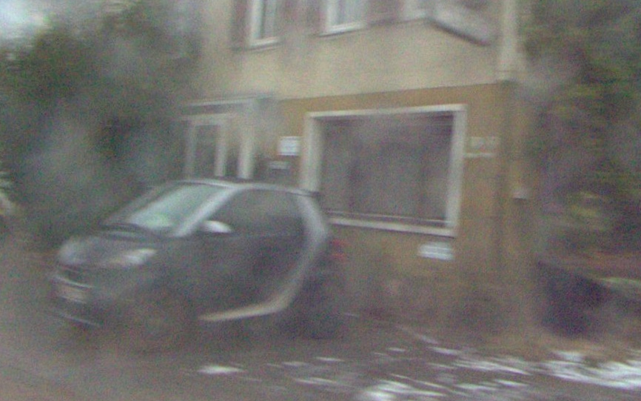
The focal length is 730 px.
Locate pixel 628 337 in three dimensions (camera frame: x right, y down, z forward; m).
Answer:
(3.42, 1.47, 7.65)

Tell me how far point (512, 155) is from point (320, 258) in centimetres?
263

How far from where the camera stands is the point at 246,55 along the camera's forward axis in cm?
1318

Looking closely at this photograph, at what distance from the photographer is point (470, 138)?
8.97 meters

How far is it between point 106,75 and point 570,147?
7557 millimetres

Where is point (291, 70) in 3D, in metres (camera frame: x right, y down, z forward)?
(-0.43, -2.01, 12.15)

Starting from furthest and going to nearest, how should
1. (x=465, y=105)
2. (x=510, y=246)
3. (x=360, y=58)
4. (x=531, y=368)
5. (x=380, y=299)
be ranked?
(x=360, y=58) → (x=380, y=299) → (x=465, y=105) → (x=510, y=246) → (x=531, y=368)

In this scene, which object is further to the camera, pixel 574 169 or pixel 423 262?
pixel 574 169

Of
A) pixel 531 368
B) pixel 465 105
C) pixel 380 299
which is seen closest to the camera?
pixel 531 368

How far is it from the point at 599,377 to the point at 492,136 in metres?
3.21

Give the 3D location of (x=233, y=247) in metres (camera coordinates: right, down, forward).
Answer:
(-0.78, 0.42, 7.01)

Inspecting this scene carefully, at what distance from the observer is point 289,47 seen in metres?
12.2

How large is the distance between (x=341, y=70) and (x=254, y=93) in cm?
225

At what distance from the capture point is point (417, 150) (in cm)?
1028

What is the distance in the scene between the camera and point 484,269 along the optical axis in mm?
8617

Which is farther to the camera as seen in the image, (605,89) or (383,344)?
(605,89)

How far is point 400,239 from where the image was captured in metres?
9.78

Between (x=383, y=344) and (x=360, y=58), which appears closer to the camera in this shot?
(x=383, y=344)

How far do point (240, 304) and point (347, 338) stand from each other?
1434 millimetres

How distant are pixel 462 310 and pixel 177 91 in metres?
8.14

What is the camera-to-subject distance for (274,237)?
7483 millimetres

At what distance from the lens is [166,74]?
1275cm

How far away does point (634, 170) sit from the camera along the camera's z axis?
9374 mm
